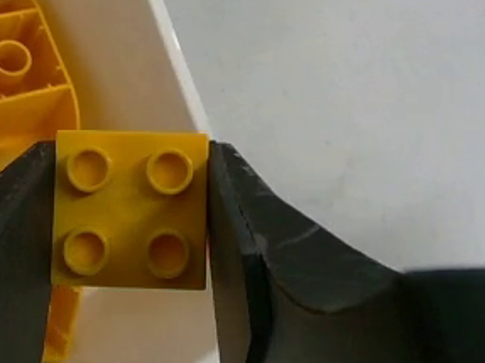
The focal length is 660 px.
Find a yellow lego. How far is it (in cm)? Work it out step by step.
Pixel: (129, 193)
Edge pixels: (128, 285), (132, 131)
Size in the image = √((132 − 128)² + (285 − 131)²) = 154 px
Real size ≈ 3.1 cm
Depth = focal length × real size / size in the image = 660 × 3.1 / 154 = 13.3 cm
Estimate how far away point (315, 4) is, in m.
0.35
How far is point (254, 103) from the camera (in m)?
0.32
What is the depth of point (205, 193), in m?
0.14
